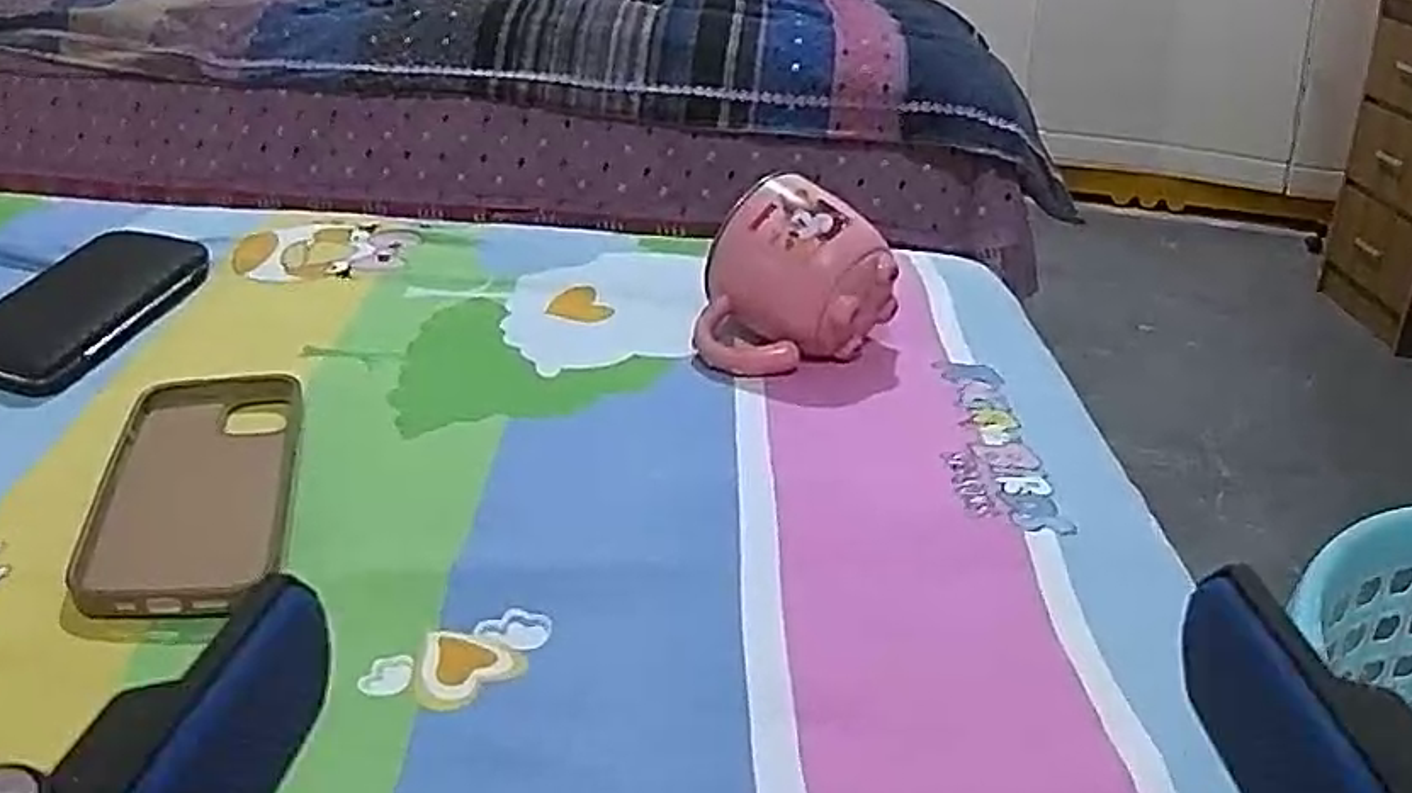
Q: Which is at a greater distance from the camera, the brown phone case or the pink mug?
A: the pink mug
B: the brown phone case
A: A
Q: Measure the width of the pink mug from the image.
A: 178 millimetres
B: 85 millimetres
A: B
